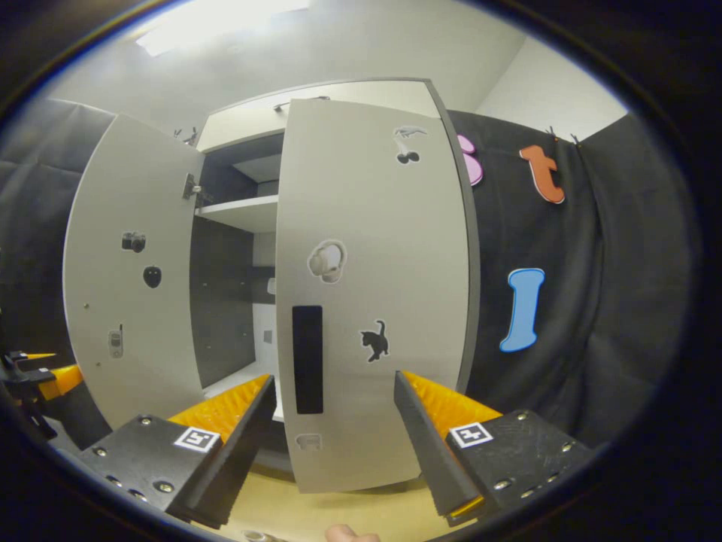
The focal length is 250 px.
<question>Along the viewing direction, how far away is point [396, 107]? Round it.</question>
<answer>Approx. 36 cm.</answer>
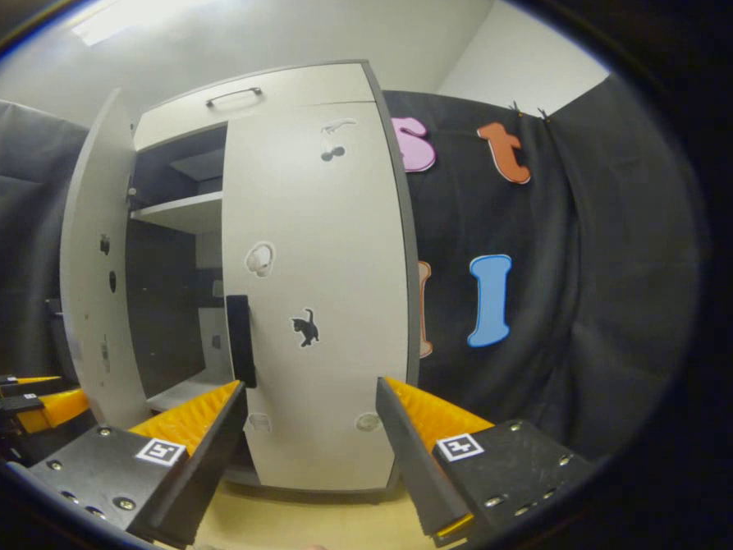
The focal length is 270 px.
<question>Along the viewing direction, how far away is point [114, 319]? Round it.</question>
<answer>Approx. 31 cm.</answer>
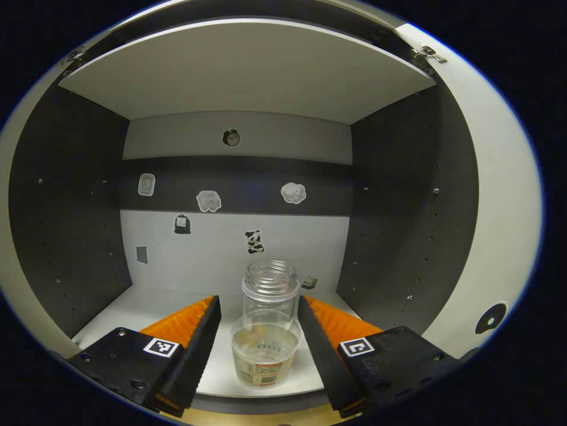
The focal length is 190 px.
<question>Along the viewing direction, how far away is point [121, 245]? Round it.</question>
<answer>Approx. 29 cm.</answer>
